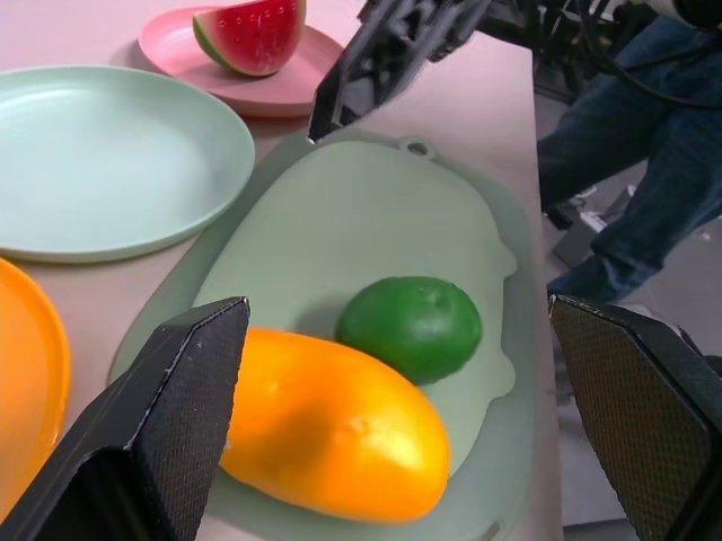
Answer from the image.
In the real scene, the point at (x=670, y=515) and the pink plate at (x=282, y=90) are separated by 36 cm, point to point.
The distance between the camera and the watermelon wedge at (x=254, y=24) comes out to 33 cm.
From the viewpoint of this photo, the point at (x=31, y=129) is 26 cm away.
